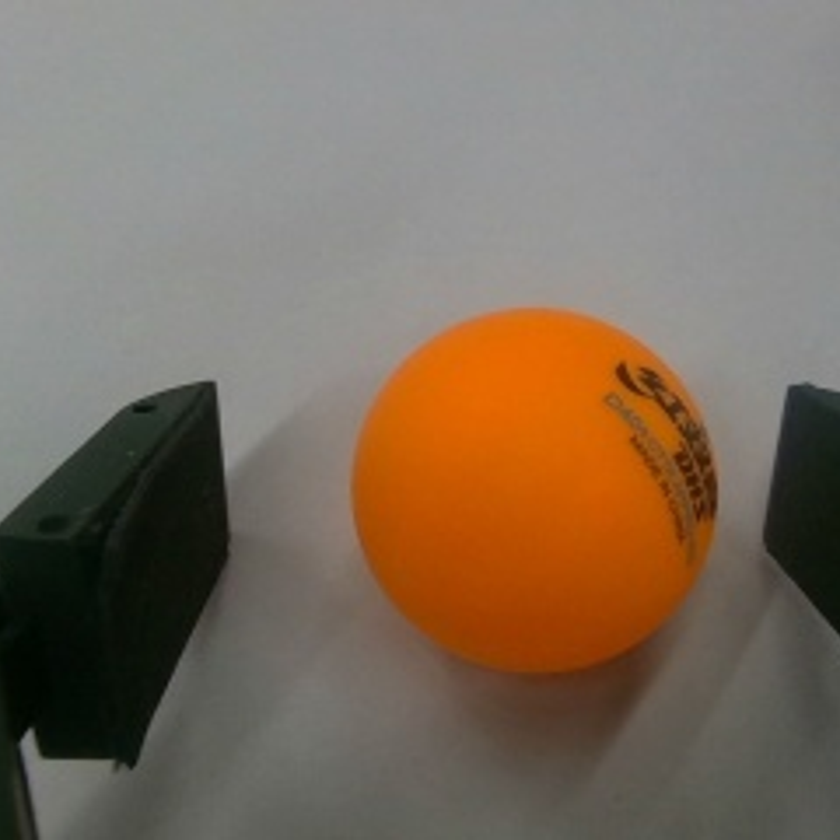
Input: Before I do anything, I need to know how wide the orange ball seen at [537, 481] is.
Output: ~3.6 centimetres
